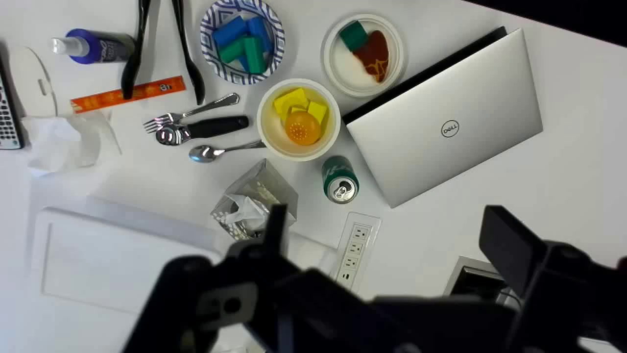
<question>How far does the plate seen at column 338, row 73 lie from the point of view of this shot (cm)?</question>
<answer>68.6 cm</answer>
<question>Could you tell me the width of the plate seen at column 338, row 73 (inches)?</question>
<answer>6.1 in</answer>
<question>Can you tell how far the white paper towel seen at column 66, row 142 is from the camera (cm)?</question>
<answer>70.1 cm</answer>
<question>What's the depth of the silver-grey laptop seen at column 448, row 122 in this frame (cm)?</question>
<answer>68.2 cm</answer>
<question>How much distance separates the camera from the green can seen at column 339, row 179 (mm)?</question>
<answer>632 mm</answer>
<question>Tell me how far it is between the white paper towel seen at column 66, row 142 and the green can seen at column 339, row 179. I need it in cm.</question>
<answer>53.7 cm</answer>
